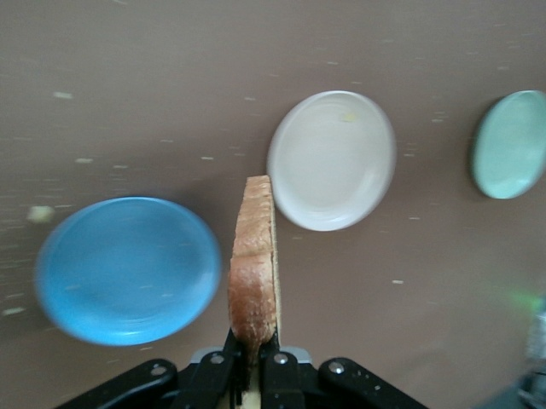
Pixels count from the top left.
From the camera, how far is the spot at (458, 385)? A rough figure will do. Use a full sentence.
The depth of the spot at (458, 385) is 81 cm.

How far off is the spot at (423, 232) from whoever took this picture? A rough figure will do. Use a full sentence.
The z-distance from the camera to the spot at (423, 232) is 61 cm.

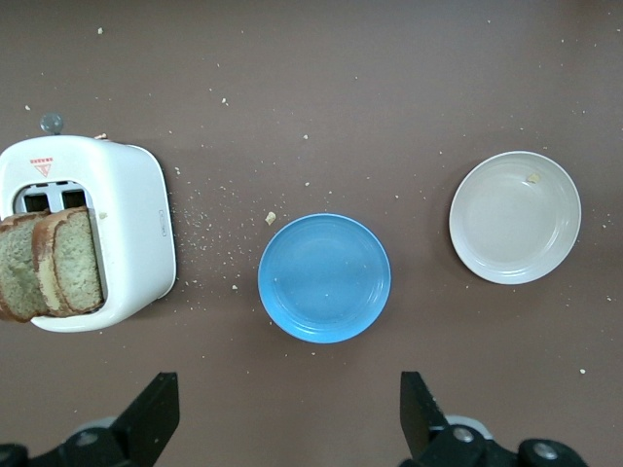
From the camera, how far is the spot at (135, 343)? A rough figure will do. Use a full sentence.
The depth of the spot at (135, 343) is 60 cm.

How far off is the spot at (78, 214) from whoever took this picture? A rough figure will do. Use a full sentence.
The z-distance from the camera to the spot at (78, 214) is 40 cm.

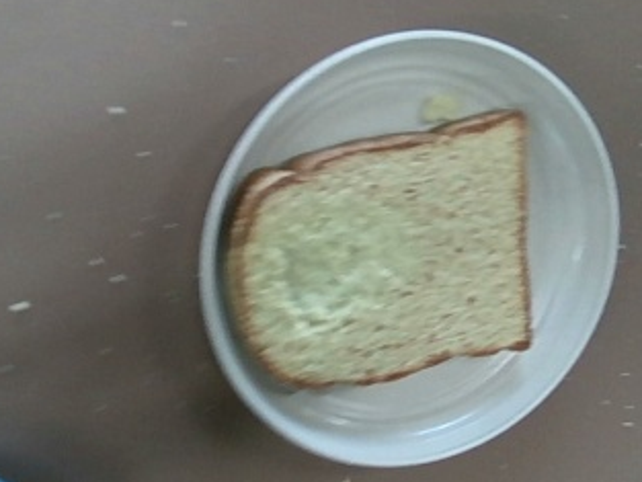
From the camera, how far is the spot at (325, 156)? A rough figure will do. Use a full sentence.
The depth of the spot at (325, 156) is 34 cm.

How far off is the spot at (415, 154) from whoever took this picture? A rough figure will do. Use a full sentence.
The z-distance from the camera to the spot at (415, 154) is 35 cm.

